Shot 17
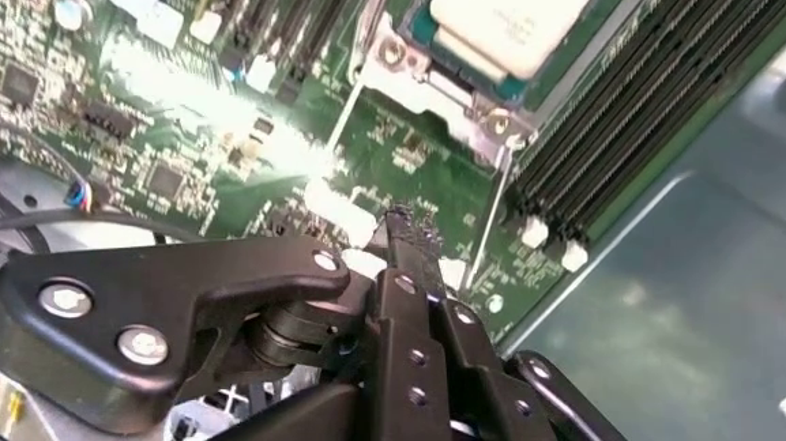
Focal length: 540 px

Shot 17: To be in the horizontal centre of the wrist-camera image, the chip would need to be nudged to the right.
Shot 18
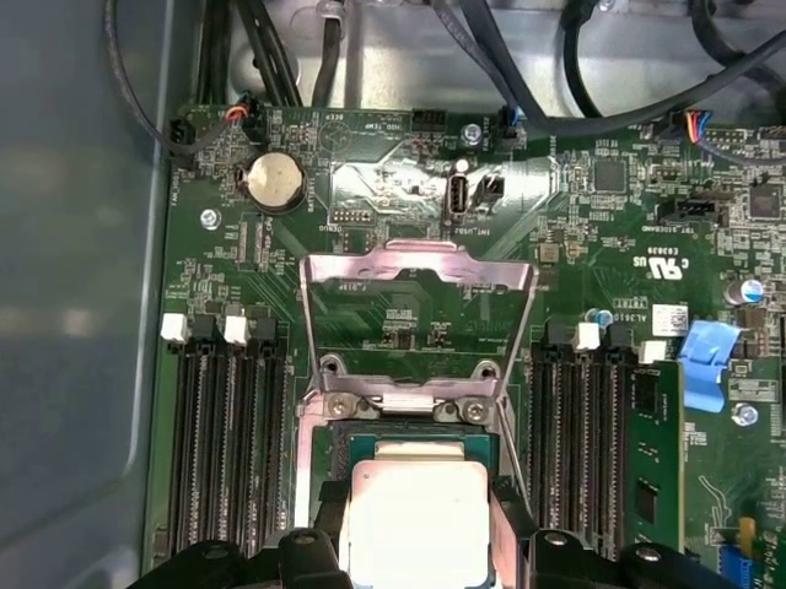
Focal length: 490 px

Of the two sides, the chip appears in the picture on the right.
